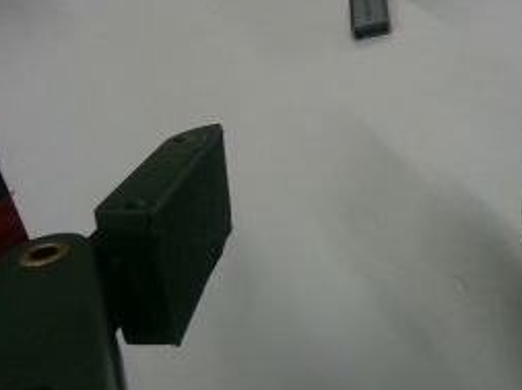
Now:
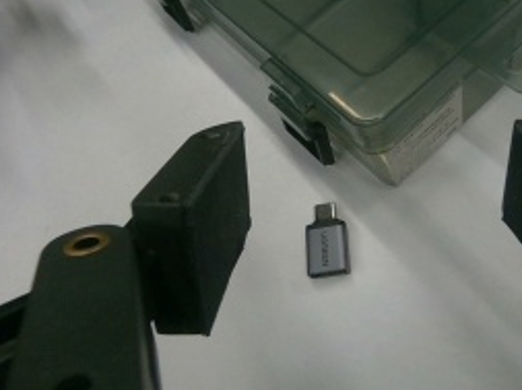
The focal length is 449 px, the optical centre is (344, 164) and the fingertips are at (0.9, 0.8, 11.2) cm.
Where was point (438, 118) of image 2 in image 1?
out of view
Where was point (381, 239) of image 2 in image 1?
[419, 6]
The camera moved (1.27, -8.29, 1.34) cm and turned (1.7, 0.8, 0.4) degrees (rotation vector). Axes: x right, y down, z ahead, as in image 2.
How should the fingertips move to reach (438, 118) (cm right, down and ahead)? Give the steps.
Match in image 1: out of view, so can't triangulate
Estimated depth ≈ 15.4 cm
Right of the camera = (x - centre x) * depth / focal length = (438 - 344) * 15.4 / 449 = 3.2 cm
Down from the camera = (y - centre y) * depth / focal length = (118 - 164) * 15.4 / 449 = -1.6 cm
Offset = (right, down, depth) - fingertips = (3.2, -1.6, 15.4) - (0.9, 0.8, 11.2) = (2.3, -2.4, 4.2) cm
Would the fingertips close on that exact spot? no
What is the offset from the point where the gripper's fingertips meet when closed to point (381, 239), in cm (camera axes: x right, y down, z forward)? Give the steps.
Match in image 1: (419, 6)
Lens distortion: small
With the camera's turn undone = (419, 6) rotated by (-1.7, -0.8, -0.4) degrees = (411, 21)
Parallax in y = 21 - 239 = -218 px
Pixels from centre = 21 - 164 = -143 px
Depth = (focal length * move down - pixels from centre * move ahead) / parallax = (449 * (-8.29) - (-143) * 1.34) / (-218) = (-3722.21 - (-191.62)) / (-218) = -3530.59 / (-218) = 16.2 cm
Right of the camera = (x - centre x) * depth / focal length = (381 - 344) * 16.2 / 449 = 1.3 cm
Down from the camera = (y - centre y) * depth / focal length = (239 - 164) * 16.2 / 449 = 2.7 cm
Offset = (right, down, depth) - fingertips = (1.3, 2.7, 16.2) - (0.9, 0.8, 11.2) = (0.4, 1.9, 5.0) cm
Would the fingertips close on that exact spot? no
